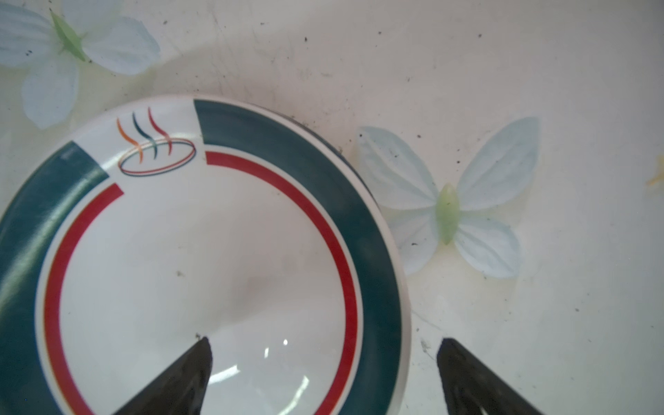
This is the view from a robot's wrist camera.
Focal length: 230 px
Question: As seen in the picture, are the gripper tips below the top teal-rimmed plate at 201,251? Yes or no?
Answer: Yes.

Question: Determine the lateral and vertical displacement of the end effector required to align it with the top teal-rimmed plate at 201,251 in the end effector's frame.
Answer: 2.3 inches to the left, 1.0 inches up.

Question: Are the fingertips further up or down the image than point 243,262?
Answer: Down.

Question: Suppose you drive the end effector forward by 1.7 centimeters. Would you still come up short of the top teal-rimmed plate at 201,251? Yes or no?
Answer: yes

